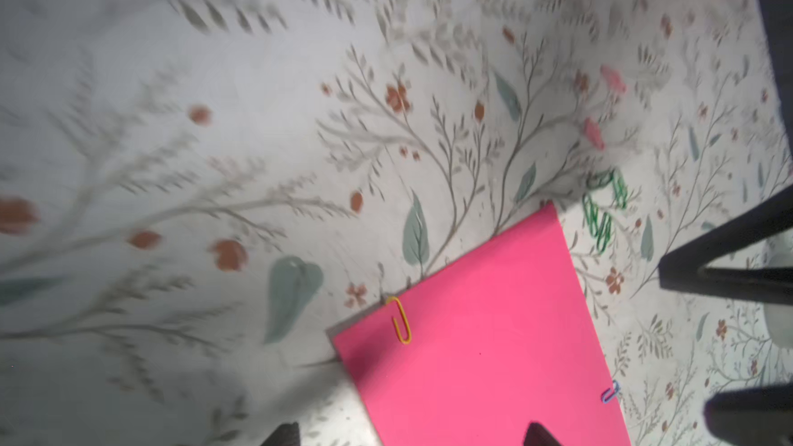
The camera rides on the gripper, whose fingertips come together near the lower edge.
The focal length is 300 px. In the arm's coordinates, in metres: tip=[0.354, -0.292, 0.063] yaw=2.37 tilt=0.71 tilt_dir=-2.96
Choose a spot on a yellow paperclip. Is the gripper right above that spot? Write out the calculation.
Yellow paperclip: pixel (406, 341)
Spot straight below the gripper: (366, 399)
Offset right in the image ≈ 0.019 m
Offset up in the image ≈ 0.022 m
Image right, in the arm's axes = (cos(yaw), sin(yaw)) = (cos(2.37), sin(2.37)) = (-0.717, 0.697)
Image up, in the arm's axes = (-sin(yaw), cos(yaw)) = (-0.697, -0.717)
Move = offset right · image right + offset up · image up = 0.019 · (-0.717, 0.697) + 0.022 · (-0.697, -0.717) = (-0.029, -0.003) m
Goal = tip + move = (0.354, -0.292) + (-0.029, -0.003) = (0.325, -0.295) m
Length of the move = √((-0.029)² + (-0.003)²) = 0.029 m
Lined up (within 0.02 m)? 0.029 ≥ 0.02, so no
